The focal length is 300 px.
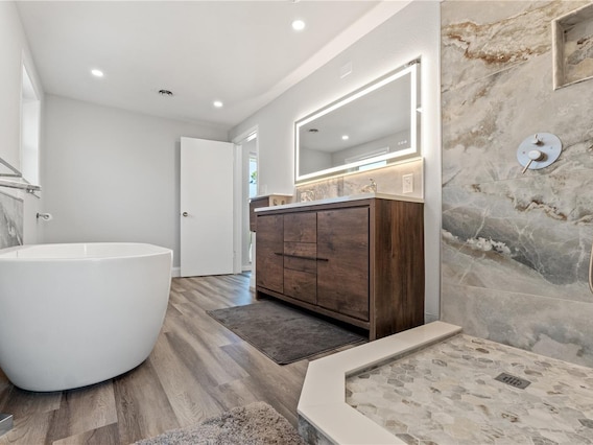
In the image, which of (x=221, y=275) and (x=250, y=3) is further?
(x=221, y=275)

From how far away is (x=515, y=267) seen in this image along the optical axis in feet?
5.34

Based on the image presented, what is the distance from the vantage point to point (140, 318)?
4.77 feet

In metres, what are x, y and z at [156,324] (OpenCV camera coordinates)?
(-0.72, 0.52, 1.57)

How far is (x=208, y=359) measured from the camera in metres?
1.68

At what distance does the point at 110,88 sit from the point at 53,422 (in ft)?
12.0

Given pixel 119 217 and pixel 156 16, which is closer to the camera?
pixel 156 16

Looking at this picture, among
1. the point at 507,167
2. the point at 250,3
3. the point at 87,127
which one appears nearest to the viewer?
the point at 507,167

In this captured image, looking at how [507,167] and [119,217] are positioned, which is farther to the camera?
[119,217]

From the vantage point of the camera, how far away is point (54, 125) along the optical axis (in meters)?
3.86

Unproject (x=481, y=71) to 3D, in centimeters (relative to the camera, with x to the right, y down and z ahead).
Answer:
(110, -90, 179)

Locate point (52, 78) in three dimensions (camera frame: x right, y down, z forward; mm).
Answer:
(-2716, -1601, 3424)

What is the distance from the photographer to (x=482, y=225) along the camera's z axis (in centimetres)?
176

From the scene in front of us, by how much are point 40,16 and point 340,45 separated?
246 centimetres

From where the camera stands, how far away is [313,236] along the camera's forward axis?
2.29 meters

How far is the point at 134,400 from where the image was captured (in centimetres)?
128

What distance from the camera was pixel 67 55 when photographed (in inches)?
117

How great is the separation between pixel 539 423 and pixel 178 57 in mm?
3628

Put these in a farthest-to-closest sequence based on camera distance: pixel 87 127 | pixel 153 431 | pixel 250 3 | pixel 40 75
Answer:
pixel 87 127, pixel 40 75, pixel 250 3, pixel 153 431

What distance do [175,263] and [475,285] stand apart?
158 inches

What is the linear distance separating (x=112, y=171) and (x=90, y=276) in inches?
137

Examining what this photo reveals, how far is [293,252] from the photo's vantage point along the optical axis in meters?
2.53

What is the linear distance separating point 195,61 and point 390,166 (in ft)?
7.32
